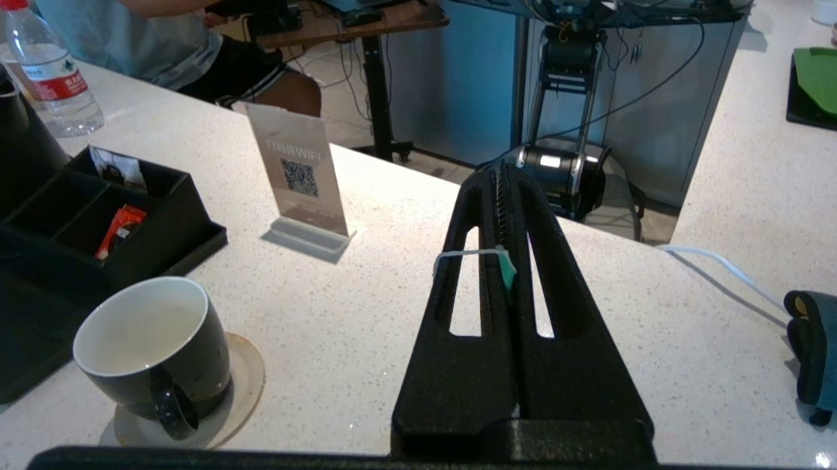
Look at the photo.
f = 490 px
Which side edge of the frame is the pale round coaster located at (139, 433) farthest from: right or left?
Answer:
right
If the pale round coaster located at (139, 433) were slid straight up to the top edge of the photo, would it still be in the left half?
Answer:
yes
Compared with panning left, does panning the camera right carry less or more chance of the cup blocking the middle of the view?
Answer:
less
